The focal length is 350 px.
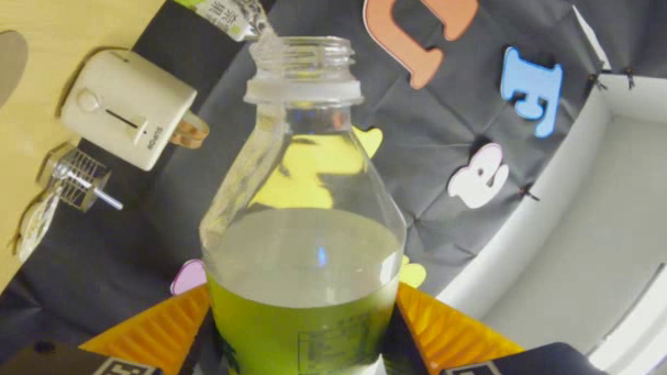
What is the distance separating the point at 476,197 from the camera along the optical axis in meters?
1.139

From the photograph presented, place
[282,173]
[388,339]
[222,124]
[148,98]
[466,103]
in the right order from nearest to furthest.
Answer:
[282,173], [388,339], [148,98], [222,124], [466,103]

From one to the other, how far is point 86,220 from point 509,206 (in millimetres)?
1382

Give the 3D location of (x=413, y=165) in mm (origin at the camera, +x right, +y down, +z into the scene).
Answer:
(227, -67, 985)

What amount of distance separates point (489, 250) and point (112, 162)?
1299 mm

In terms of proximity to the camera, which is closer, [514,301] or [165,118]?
[165,118]

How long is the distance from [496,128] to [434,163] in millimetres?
250

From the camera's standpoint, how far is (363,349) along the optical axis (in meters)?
0.109

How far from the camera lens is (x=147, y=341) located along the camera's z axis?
92 millimetres

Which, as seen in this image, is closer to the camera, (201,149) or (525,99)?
(201,149)

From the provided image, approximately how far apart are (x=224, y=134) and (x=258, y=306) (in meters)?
0.702

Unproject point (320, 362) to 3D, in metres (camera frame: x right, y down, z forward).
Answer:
(-0.003, 0.066, 0.102)

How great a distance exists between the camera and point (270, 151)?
97 mm

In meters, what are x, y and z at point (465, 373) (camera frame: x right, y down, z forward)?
(0.035, 0.057, 0.075)

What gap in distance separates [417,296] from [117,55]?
0.509 meters

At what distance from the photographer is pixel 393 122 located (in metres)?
0.885

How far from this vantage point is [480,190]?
113.1 centimetres

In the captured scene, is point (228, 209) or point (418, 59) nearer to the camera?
point (228, 209)

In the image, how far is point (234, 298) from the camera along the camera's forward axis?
97mm

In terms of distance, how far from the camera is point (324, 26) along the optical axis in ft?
2.229

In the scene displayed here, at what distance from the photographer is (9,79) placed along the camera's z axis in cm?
25.1

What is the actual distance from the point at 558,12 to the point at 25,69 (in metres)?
1.342

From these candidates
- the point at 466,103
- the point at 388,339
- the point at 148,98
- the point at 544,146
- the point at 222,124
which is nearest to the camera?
the point at 388,339
